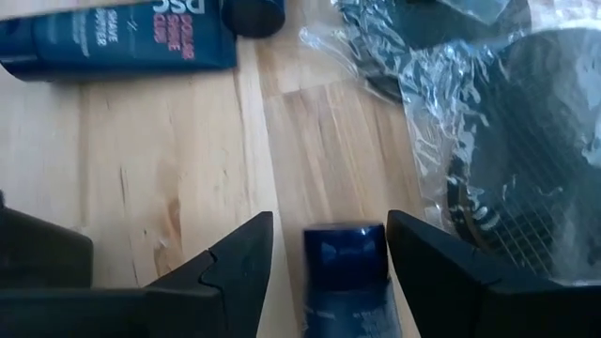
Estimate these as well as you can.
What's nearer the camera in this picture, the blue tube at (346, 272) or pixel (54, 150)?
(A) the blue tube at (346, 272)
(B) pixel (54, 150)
(A) the blue tube at (346, 272)
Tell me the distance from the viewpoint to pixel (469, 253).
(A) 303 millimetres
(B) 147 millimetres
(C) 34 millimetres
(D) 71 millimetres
(D) 71 millimetres
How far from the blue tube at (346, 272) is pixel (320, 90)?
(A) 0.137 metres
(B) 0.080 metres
(B) 0.080 metres
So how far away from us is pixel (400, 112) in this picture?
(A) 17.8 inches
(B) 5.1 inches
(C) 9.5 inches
(B) 5.1 inches
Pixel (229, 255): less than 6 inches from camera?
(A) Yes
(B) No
(A) Yes
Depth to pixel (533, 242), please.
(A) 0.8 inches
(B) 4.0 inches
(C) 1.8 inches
(B) 4.0 inches
